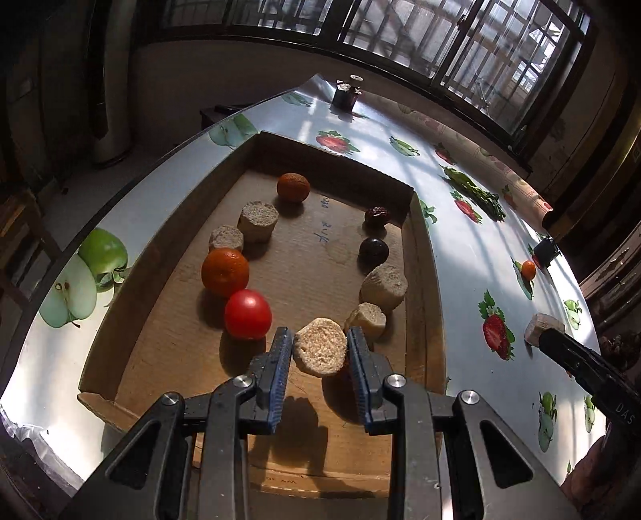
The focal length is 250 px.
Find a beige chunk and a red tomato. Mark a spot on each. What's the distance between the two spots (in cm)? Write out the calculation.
Beige chunk: pixel (321, 342), depth ≈ 12.0 cm
Red tomato: pixel (248, 313), depth ≈ 13.4 cm
Offset across the image ≈ 4.3 cm
Depth offset = 13.4 - 12.0 = 1.4 cm
Straight-line distance = sqrt(offset across the image^2 + depth offset^2) = sqrt(4.3^2 + 1.4^2) = 4.5 cm
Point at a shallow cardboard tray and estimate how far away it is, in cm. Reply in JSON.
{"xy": [161, 338], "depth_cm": 13.1}
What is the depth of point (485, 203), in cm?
42.2
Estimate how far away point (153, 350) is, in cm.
12.5
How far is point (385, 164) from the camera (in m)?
0.374
